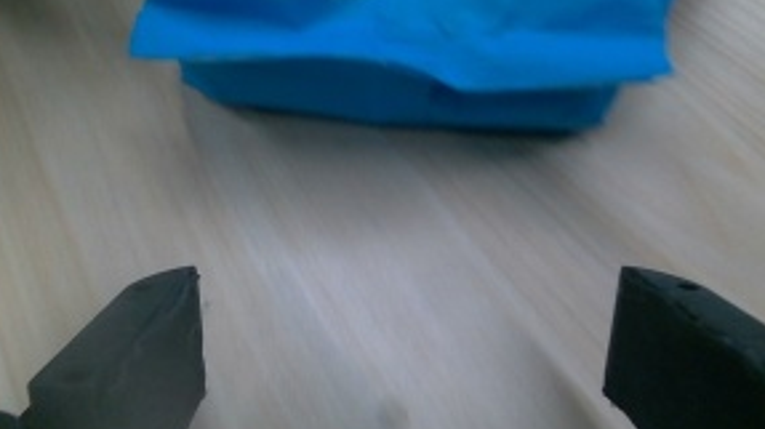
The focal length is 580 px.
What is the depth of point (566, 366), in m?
0.119
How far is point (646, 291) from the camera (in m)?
0.079
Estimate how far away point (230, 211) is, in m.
0.143
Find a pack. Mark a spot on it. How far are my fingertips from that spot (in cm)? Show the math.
Where the fingertips would meet: at (399, 299), depth ≈ 11.2 cm
Pack: at (417, 27), depth ≈ 13.6 cm
Forward = object depth - fingertip depth = 13.6 - 11.2 = 2.4 cm
Right of the fingertips ≈ 0.6 cm
Down from the fingertips ≈ -6.2 cm
Total distance = √(forward² + right² + down²) = √(2.4² + 0.6² + (-6.2)²) = 6.7 cm
